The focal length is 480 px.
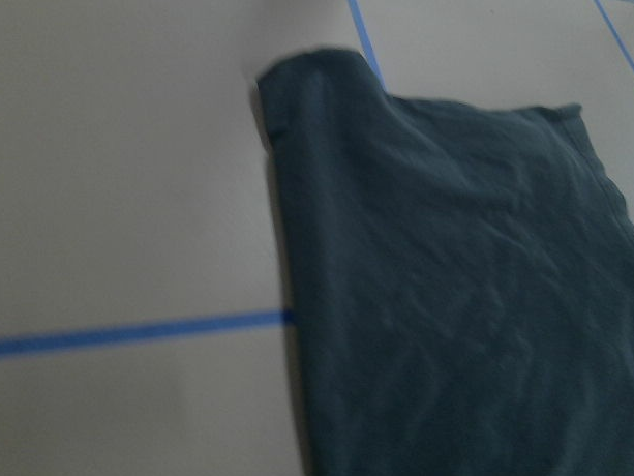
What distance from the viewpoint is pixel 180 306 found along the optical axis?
269 mm

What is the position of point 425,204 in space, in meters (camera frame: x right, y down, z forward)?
(0.082, -0.025, 0.362)

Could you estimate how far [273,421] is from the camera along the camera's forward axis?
0.260 meters

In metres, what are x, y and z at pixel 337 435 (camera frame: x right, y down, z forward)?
(0.011, 0.107, 0.261)

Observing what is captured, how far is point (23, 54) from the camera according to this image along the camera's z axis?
30.2 cm

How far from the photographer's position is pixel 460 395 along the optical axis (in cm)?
30.1

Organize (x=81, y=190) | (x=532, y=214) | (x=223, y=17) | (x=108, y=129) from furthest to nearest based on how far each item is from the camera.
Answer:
(x=532, y=214), (x=223, y=17), (x=108, y=129), (x=81, y=190)

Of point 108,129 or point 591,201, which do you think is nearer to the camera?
point 108,129

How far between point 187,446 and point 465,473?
0.162 m

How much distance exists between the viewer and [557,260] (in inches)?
15.48

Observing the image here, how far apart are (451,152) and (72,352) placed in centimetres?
31.1

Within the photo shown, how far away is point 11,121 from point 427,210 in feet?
0.908

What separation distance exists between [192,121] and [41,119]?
0.089 m

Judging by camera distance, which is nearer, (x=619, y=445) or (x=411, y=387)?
(x=411, y=387)

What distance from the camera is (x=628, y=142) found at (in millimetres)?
518

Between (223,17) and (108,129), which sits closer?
(108,129)

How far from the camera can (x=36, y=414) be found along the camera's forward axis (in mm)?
223

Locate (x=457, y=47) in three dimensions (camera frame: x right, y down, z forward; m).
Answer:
(0.139, -0.189, 0.477)

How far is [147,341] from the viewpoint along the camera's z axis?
0.836 feet

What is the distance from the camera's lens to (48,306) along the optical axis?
0.804ft

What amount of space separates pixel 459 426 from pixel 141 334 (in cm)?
19.5

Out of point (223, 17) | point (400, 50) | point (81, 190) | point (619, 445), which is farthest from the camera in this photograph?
point (400, 50)

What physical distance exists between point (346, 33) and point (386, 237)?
7.95 inches
